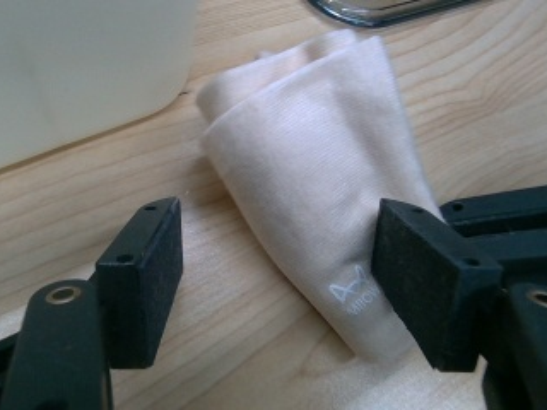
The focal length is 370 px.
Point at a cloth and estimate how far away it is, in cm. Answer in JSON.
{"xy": [310, 147], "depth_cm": 9.1}
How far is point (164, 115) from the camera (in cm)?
13.9
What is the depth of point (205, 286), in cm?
11.3
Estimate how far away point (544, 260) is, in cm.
9.0
